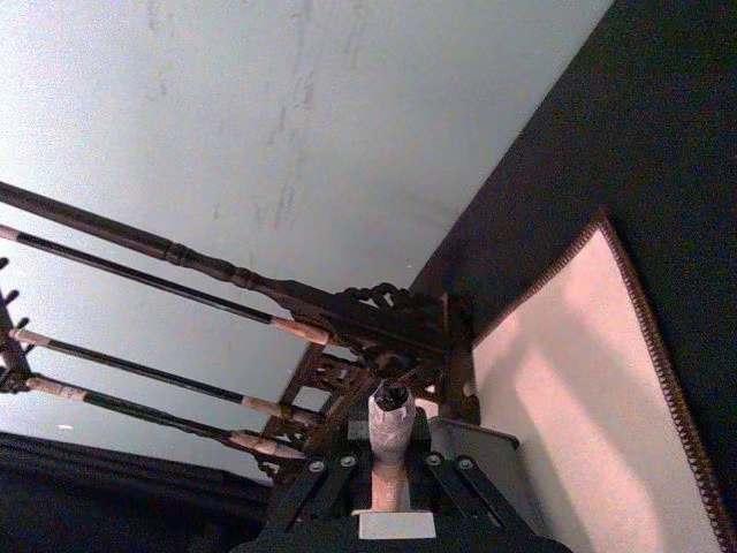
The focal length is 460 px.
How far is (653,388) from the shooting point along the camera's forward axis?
168mm

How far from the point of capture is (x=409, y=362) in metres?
0.290

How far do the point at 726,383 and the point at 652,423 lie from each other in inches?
1.13

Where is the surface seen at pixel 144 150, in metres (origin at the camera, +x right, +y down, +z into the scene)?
(-0.203, -0.116, 0.412)

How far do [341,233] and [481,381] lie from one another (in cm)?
23.2

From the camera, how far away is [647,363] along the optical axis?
0.570ft

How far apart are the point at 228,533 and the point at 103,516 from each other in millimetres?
263

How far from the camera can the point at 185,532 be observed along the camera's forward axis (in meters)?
0.974

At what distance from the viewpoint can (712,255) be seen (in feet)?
0.545

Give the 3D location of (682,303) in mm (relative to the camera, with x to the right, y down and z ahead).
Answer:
(121, 10, 171)

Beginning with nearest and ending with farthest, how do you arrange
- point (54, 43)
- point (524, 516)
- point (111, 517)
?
1. point (524, 516)
2. point (54, 43)
3. point (111, 517)

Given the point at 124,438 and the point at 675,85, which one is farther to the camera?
the point at 124,438

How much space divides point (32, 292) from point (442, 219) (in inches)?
21.43

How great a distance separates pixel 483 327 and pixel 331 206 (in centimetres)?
20.0

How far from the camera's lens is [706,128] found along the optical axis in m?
0.186

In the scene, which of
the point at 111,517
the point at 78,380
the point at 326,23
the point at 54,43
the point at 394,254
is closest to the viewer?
the point at 326,23

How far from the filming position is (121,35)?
1.106 feet

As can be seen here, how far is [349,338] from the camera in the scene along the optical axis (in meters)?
0.285

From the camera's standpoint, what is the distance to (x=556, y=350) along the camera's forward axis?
22.7 centimetres

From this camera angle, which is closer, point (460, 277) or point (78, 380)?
point (460, 277)

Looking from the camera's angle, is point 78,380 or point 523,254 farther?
point 78,380

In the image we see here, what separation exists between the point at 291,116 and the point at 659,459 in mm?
335

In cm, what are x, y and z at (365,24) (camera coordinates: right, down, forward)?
(0.0, -17.7, 31.6)
